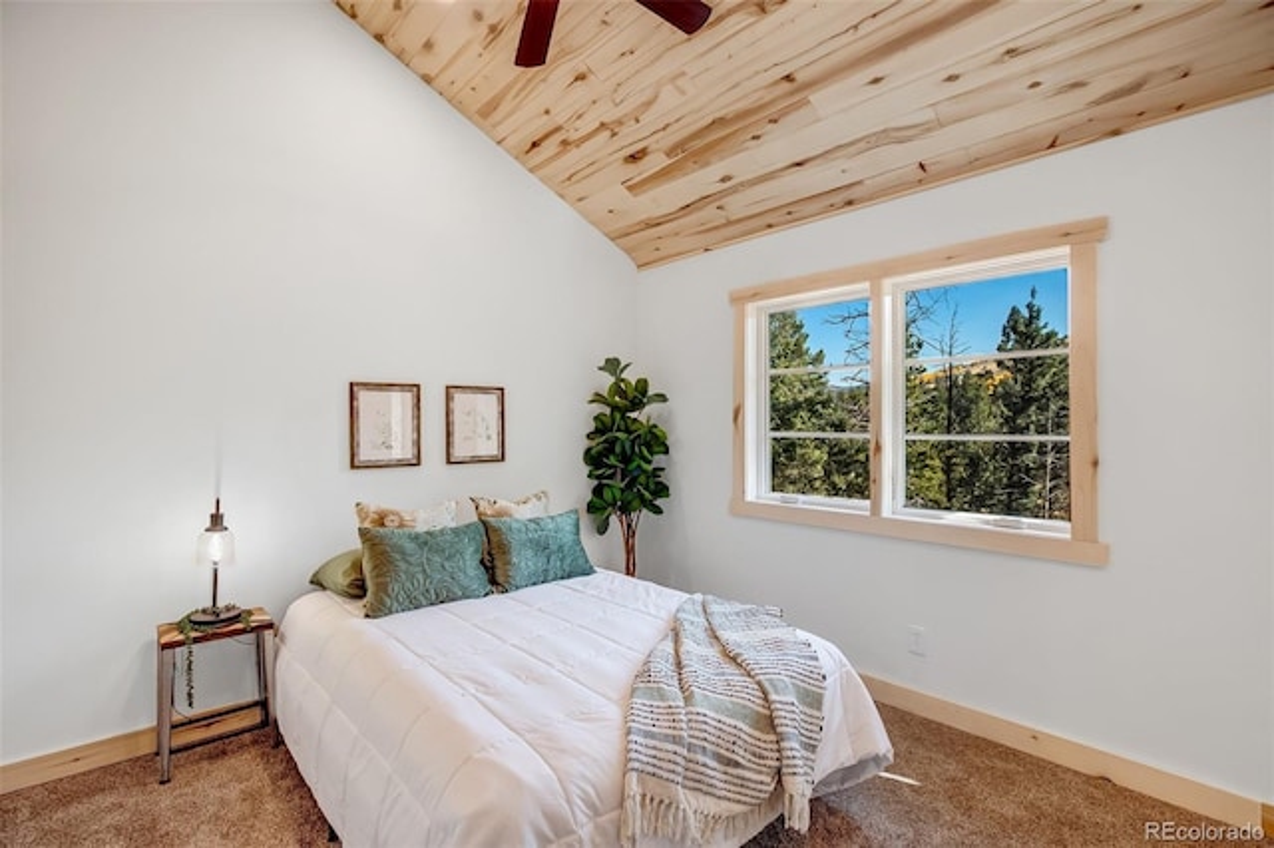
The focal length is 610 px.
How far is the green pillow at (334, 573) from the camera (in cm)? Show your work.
Edges: (309, 580), (365, 580)
Actual span ≈ 25.6 cm
Apparent span = 365 - 309 = 56 px
Depth = focal length * actual span / apparent span = 610 * 25.6 / 56 = 278.9 cm
